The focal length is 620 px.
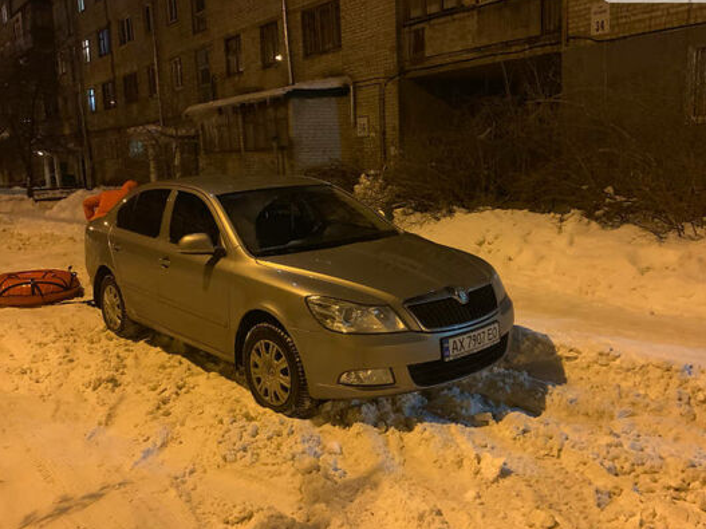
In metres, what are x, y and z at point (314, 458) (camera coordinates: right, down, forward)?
(-0.23, 1.13, 3.58)

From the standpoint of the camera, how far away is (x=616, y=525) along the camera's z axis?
2.96 metres

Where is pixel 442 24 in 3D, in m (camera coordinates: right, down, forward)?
(2.21, -5.92, 15.25)

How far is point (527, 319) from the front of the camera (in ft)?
19.6

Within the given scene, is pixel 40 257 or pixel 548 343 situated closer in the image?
pixel 548 343

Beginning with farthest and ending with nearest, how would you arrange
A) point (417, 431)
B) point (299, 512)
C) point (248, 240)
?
point (248, 240) > point (417, 431) > point (299, 512)

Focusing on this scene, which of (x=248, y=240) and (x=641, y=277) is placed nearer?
(x=248, y=240)

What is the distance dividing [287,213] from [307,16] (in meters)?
15.7

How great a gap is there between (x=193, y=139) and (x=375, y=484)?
23.2 metres

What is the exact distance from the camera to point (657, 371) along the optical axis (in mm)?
4506

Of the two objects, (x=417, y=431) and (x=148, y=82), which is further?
(x=148, y=82)

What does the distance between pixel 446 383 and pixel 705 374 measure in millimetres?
1969

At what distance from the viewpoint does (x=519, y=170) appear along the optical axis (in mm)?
10196

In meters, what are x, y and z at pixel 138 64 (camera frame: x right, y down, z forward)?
(-9.96, -9.27, 28.41)

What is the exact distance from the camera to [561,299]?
6876 mm

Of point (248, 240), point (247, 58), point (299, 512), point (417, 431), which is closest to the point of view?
point (299, 512)

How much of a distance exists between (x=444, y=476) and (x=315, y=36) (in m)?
17.5

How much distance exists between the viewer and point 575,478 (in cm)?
335

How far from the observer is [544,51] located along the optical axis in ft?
43.5

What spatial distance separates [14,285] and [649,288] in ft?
23.9

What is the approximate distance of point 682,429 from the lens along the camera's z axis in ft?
12.7

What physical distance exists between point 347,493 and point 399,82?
14.5 meters

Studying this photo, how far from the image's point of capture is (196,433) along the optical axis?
400 cm
